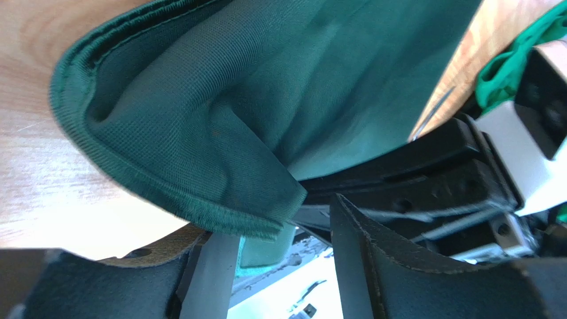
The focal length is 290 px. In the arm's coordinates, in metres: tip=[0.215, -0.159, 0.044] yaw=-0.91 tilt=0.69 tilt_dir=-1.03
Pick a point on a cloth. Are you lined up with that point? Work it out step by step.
Cloth: at (501, 73)
Where the gripper would land if lowered straight down: (246, 154)
Error right in the picture ≈ 0.405 m
Error up in the picture ≈ -0.121 m, after correcting for the viewing angle (in raw pixels, the point is above the landing spot)
Picture right, in the arm's axes = (cos(yaw), sin(yaw)) = (cos(-0.91), sin(-0.91)) = (0.614, -0.790)
Picture up, in the arm's axes = (-sin(yaw), cos(yaw)) = (0.790, 0.614)
Move = error right × picture right + error up × picture up = 0.405 × (0.614, -0.790) + (-0.121) × (0.790, 0.614) = (0.153, -0.394) m
Goal = tip + move = (0.215, -0.159) + (0.153, -0.394) = (0.368, -0.553) m
Length of the move = √(0.153² + (-0.394)²) = 0.423 m
Lined up (within 0.02 m)? 0.423 ≥ 0.02, so no
